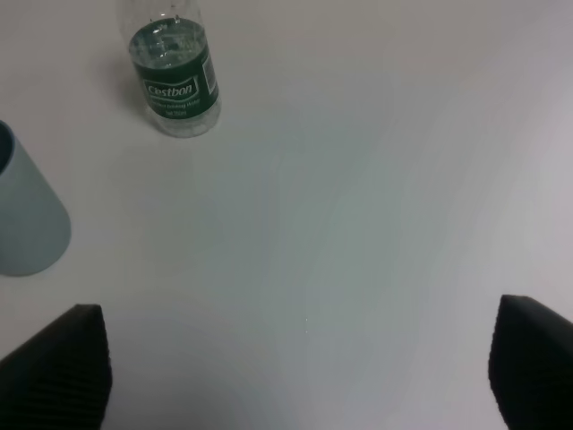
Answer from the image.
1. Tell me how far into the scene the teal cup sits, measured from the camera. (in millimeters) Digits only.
339
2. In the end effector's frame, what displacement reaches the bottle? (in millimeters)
85 left, 51 up, 285 forward
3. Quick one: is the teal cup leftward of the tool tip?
yep
